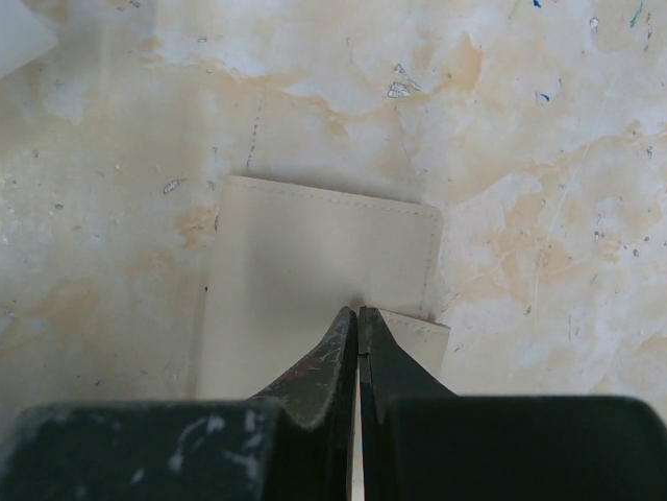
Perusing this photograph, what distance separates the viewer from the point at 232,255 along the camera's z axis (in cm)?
16.0

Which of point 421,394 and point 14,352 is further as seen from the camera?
point 14,352

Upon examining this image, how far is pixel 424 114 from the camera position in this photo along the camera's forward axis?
163 millimetres

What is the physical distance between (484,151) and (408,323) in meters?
0.07

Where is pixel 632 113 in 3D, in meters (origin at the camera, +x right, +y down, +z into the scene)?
(0.122, -0.056, 0.173)

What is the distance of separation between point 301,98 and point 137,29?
0.182 ft

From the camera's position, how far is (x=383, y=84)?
16.0 centimetres

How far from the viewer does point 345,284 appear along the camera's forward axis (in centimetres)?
16.3

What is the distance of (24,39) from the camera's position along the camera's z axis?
0.12 meters

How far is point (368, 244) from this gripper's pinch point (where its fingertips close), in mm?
27

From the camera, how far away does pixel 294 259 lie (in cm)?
16.0

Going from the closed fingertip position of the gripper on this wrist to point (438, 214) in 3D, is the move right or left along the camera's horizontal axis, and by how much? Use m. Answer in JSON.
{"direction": "right", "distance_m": 0.030}

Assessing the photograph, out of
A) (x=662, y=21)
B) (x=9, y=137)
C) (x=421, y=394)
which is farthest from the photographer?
(x=662, y=21)

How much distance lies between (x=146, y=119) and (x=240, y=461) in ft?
0.48

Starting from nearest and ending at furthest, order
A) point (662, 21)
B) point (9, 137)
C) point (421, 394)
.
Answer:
point (421, 394)
point (9, 137)
point (662, 21)

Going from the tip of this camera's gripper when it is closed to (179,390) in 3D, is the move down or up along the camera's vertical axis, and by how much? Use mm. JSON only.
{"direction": "down", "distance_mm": 29}

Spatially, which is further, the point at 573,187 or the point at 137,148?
the point at 573,187

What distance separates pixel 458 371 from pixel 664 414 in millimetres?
108

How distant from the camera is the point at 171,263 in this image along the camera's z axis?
0.16 m

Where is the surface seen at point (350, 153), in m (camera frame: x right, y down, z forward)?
(0.007, -0.035, 0.162)

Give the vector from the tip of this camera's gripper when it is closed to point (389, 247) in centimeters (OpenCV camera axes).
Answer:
(1.1, -2.2, 1.3)

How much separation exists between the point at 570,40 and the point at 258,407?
0.19 metres

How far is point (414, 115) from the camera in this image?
16.3 centimetres

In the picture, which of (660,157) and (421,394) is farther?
(660,157)

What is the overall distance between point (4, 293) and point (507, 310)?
0.18 m

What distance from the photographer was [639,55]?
17.1 cm

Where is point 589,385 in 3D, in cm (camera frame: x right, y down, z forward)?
(11.2, 5.9, 18.6)
